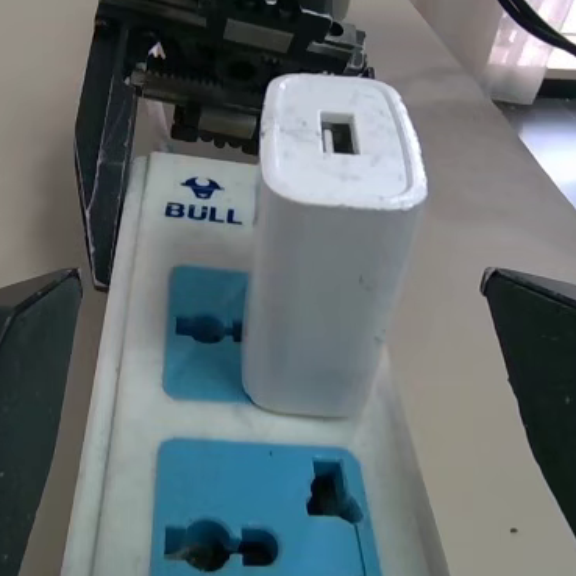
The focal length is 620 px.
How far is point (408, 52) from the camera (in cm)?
32.9
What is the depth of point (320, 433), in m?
0.105
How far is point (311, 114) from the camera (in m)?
0.097
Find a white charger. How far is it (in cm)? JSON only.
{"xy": [333, 266], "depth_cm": 8.8}
